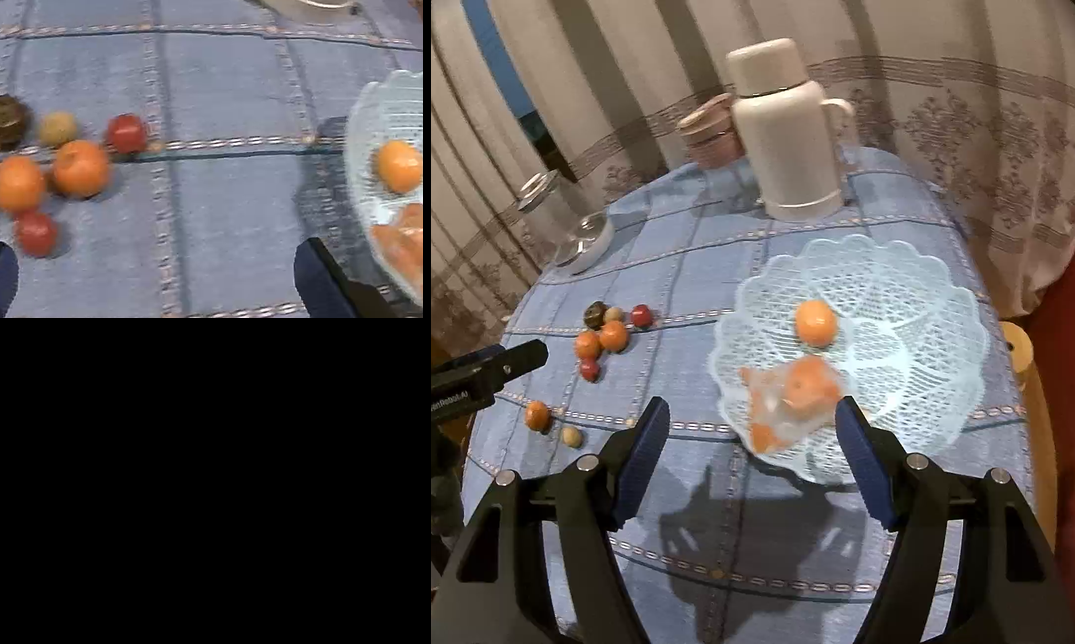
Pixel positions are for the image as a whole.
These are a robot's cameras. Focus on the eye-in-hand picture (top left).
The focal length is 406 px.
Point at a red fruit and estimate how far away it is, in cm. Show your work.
Position in the image: (125, 132)
Edges: (105, 134), (148, 134)
Apparent size = 148 - 105 = 43 px
Physical size ~ 3.1 cm
Depth = focal length * physical size / apparent size = 406 * 3.1 / 43 = 29.3 cm
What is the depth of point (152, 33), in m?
0.37
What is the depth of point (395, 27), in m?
0.41
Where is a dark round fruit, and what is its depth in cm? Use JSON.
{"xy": [6, 122], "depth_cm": 28.7}
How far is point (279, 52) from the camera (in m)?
0.37
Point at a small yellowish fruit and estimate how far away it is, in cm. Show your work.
Position in the image: (56, 129)
Edges: (37, 136), (77, 123)
Apparent size = sqrt((77 - 37)**2 + (136 - 123)**2) = 42 px
Physical size ~ 3.1 cm
Depth = focal length * physical size / apparent size = 406 * 3.1 / 42 = 30.0 cm
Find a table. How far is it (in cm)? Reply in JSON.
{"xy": [226, 96], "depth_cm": 33.4}
